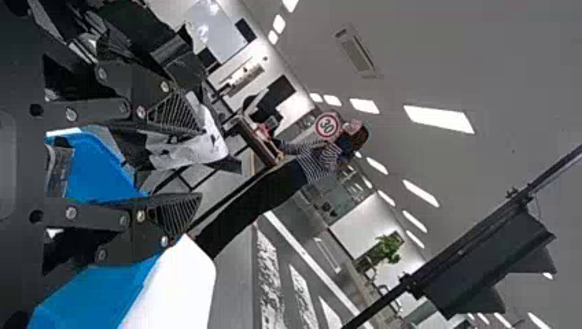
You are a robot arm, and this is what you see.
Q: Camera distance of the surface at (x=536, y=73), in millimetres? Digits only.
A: 2093
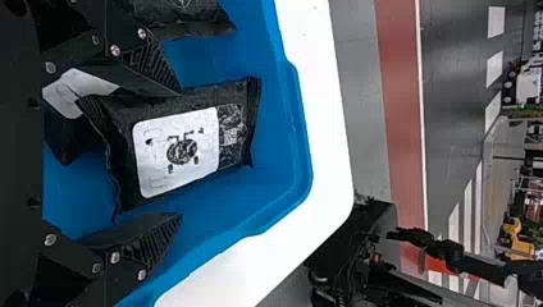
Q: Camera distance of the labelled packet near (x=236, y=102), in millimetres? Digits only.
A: 230
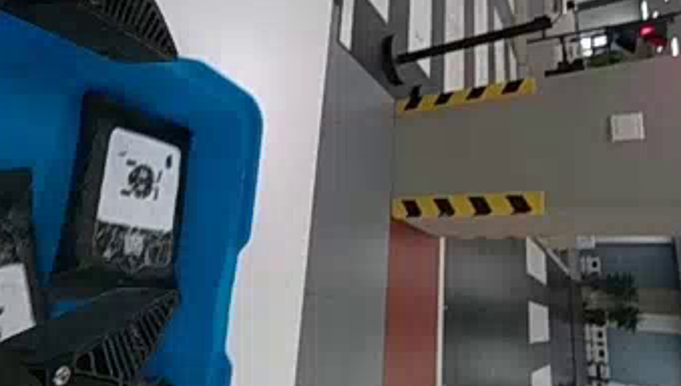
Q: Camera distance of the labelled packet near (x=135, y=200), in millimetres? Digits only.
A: 305
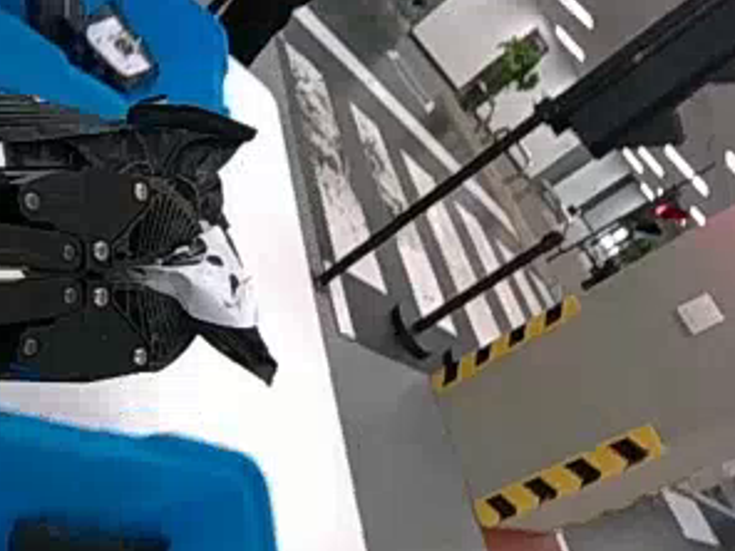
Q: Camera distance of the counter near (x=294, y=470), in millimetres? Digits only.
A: 468
